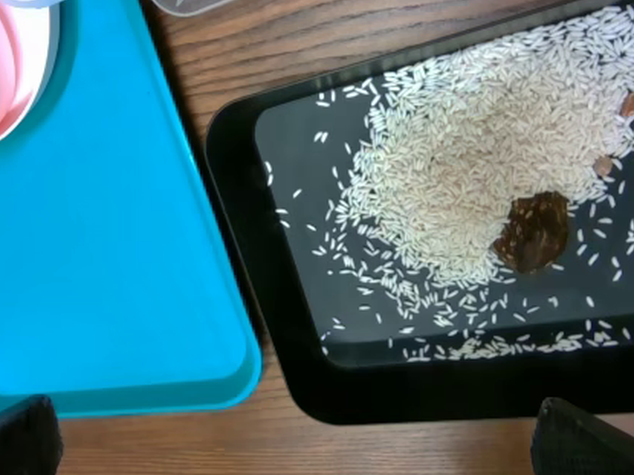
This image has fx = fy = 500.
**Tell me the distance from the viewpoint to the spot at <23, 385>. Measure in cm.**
From the lens, the spot at <23, 385> is about 39.5 centimetres away.

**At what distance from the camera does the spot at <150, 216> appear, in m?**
The camera sees the spot at <150, 216> at a depth of 0.303 metres.

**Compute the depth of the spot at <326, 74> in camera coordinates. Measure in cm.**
The spot at <326, 74> has a depth from the camera of 24.3 centimetres.

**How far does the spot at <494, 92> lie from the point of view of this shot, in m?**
Seen from the camera, the spot at <494, 92> lies at a depth of 0.231 metres.

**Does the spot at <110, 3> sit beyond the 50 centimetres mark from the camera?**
No.

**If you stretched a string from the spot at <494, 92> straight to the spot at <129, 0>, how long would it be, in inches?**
As the crow flies, the spot at <494, 92> to the spot at <129, 0> is 7.2 inches.

